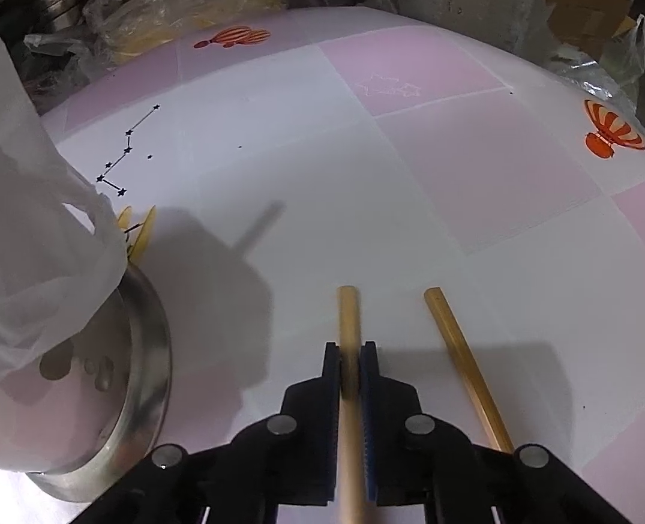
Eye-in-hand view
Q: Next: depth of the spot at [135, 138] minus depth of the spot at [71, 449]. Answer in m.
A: 0.105 m
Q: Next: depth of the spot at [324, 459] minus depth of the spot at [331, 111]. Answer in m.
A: -0.122 m
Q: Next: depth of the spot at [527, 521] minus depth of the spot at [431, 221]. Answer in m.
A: -0.105 m
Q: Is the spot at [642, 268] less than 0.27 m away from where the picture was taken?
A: Yes
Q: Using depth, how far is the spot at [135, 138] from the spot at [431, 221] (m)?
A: 0.182 m
